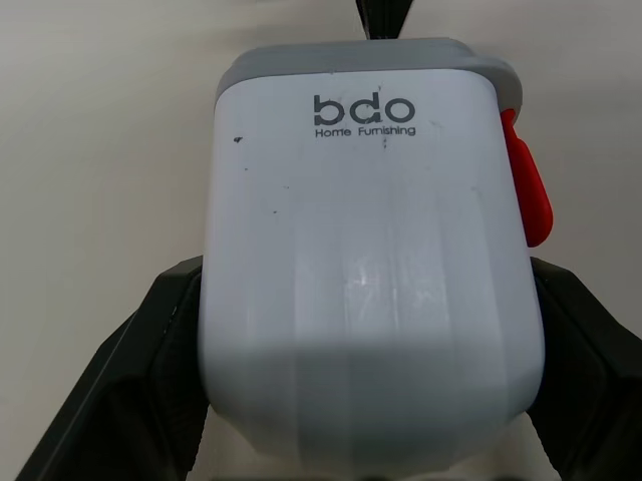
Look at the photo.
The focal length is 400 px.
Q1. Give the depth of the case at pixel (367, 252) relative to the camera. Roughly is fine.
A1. About 7 centimetres

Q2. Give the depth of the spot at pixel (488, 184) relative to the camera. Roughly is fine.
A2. About 7 centimetres

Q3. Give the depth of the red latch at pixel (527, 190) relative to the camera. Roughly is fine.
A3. About 9 centimetres

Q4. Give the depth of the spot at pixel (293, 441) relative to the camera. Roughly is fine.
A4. About 6 centimetres

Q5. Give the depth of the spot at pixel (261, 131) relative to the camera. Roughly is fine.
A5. About 8 centimetres

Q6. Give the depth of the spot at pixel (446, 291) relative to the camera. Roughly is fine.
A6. About 6 centimetres

